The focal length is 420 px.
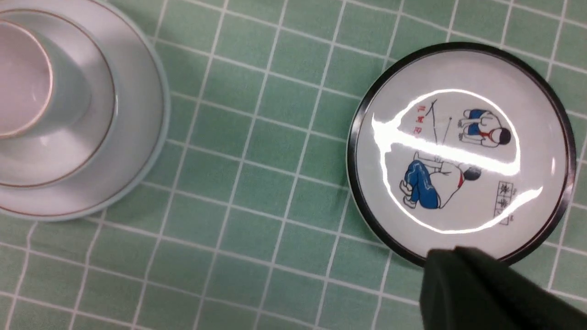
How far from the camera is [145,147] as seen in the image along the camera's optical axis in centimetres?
32.5

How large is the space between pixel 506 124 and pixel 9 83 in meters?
0.373

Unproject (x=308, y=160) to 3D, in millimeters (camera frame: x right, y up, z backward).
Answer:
(6, 11, -352)

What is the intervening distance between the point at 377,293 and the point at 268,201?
0.397 ft

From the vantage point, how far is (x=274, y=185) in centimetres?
34.9

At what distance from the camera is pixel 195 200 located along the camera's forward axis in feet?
1.127

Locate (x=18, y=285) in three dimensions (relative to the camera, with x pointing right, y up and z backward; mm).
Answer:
(-225, -90, -331)

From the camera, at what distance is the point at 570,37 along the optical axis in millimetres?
373

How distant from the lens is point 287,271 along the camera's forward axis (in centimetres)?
34.8

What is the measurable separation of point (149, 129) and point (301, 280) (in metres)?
0.173

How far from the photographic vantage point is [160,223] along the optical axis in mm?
341

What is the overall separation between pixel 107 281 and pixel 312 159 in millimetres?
194

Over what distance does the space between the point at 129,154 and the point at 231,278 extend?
0.129 meters

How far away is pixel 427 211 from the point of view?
13.94 inches

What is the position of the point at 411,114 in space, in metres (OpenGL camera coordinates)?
(0.093, 0.049, -0.354)

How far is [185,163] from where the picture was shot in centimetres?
34.3

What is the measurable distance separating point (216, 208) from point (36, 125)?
0.465 feet

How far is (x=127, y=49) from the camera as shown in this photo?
324 mm
